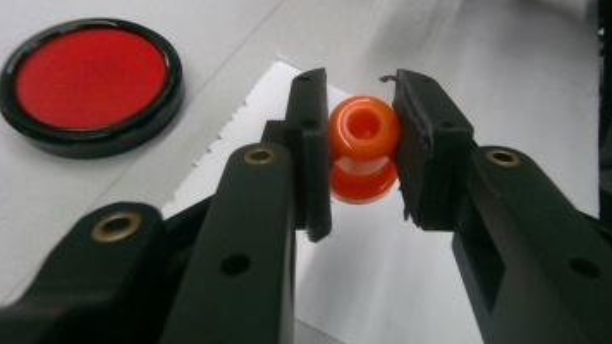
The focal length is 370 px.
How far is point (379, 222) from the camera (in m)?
0.16
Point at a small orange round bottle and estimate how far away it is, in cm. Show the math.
Pixel: (363, 129)
Edge pixels: (364, 97), (364, 203)
Size in the image = 203 - 97 = 106 px
Physical size ≈ 2.9 cm
Depth = focal length * physical size / size in the image = 370 * 2.9 / 106 = 10.1 cm
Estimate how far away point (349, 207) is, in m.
0.16
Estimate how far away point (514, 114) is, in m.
0.21
